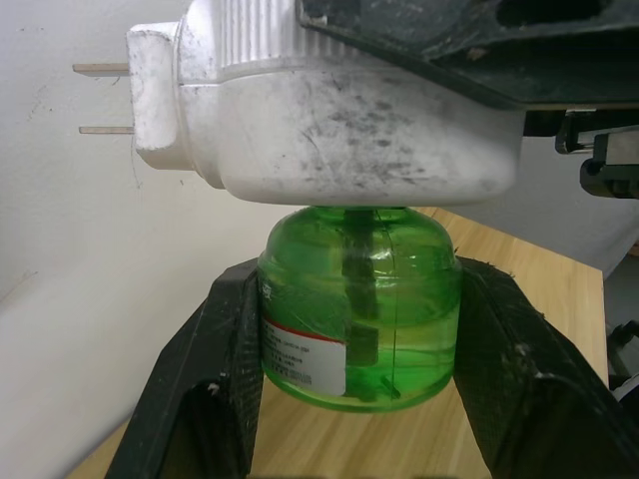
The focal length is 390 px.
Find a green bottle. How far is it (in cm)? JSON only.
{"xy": [360, 283], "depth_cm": 6.6}
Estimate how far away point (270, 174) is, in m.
0.064
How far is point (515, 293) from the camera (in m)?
0.073
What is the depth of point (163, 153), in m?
0.070
